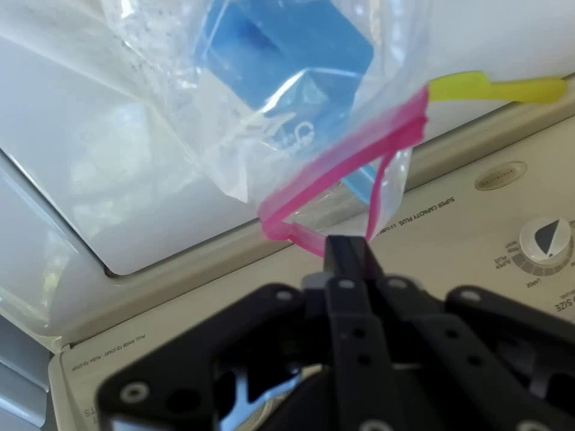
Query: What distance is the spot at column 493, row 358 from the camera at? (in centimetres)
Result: 9.1
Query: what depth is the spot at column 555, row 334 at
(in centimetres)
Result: 10.6
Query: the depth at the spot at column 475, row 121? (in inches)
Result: 15.7
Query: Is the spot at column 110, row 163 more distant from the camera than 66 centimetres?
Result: no
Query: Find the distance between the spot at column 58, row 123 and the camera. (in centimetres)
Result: 25.7
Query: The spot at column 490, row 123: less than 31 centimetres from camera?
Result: no
